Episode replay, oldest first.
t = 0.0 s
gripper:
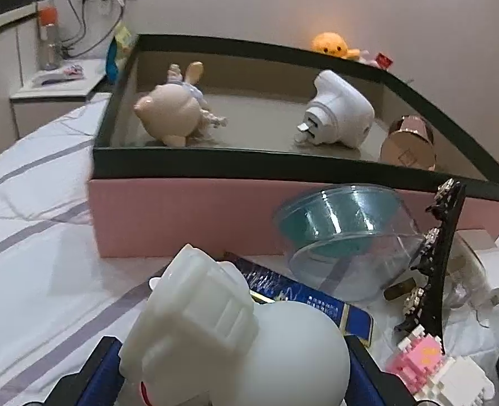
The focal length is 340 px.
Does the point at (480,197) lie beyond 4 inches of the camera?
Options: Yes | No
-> Yes
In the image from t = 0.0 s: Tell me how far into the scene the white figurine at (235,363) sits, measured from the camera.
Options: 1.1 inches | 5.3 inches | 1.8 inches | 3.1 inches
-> 3.1 inches
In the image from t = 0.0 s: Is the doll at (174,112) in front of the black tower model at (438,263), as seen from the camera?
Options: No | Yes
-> No
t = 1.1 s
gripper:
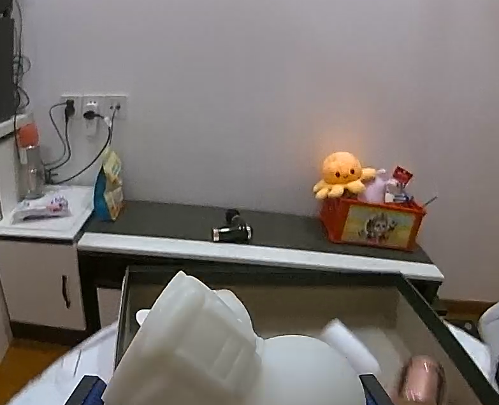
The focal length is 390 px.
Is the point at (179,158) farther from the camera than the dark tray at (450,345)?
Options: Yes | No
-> Yes
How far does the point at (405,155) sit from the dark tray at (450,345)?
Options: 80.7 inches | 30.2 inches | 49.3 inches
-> 49.3 inches
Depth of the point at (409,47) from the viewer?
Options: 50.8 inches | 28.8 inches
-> 50.8 inches
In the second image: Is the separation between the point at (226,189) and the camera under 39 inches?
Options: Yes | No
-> No
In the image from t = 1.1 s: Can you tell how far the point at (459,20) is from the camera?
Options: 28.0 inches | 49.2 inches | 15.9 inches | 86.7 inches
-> 49.2 inches
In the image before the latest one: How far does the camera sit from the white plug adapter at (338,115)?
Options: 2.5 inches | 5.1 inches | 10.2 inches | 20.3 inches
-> 10.2 inches
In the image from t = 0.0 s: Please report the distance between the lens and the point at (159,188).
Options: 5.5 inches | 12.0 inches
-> 5.5 inches
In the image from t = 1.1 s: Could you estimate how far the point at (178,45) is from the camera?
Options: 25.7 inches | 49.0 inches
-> 49.0 inches
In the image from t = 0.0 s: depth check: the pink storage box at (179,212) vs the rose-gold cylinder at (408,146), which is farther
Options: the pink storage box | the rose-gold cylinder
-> the rose-gold cylinder
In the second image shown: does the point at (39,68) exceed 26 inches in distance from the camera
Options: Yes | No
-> Yes
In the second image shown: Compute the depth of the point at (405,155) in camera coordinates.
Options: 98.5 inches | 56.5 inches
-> 56.5 inches
